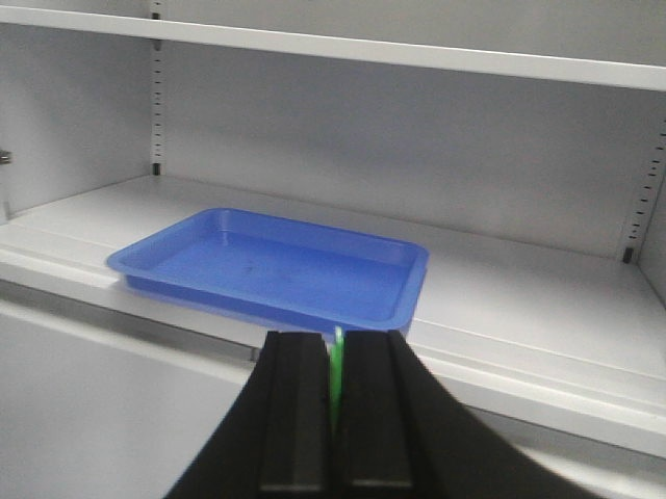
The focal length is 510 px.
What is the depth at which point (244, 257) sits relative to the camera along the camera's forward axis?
656mm

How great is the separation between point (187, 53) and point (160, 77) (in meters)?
0.073

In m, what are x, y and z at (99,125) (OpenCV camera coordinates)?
(-0.387, -0.179, 0.858)

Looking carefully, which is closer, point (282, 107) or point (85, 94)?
point (85, 94)

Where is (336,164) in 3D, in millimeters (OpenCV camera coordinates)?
(7, -119, 897)

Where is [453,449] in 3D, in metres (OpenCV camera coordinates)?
(0.017, 0.030, 0.072)

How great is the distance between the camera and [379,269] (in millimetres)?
659

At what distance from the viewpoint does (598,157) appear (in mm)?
764

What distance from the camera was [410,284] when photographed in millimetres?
561

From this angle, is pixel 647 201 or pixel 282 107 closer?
pixel 647 201

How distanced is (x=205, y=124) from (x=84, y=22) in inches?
15.38

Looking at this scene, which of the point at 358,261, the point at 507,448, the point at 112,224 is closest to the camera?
the point at 507,448

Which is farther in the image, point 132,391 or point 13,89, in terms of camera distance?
point 13,89

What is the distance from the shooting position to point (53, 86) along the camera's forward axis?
0.751 m

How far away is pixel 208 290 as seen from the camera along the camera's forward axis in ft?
1.615

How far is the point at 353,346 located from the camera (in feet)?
0.360

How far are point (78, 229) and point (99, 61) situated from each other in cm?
29.6

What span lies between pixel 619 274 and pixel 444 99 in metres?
0.363

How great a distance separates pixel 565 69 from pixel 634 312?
33.6cm

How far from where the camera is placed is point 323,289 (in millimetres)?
586

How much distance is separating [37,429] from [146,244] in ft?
0.922

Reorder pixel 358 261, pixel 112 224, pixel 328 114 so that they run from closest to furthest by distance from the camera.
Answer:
pixel 358 261 → pixel 112 224 → pixel 328 114

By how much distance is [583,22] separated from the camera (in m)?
0.728
